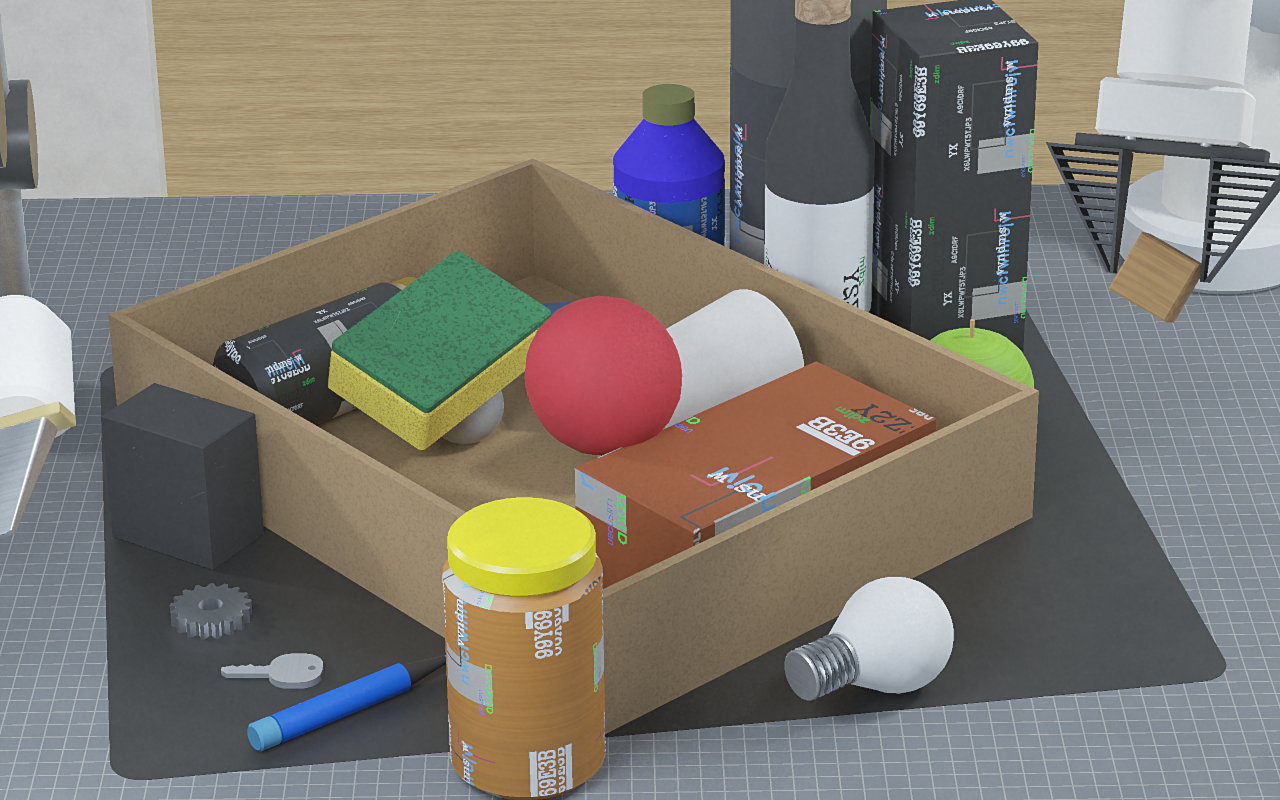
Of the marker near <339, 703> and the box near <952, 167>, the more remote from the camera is the box.
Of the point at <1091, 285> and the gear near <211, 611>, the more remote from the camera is the point at <1091, 285>.
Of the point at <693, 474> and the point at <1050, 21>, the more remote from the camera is the point at <1050, 21>.
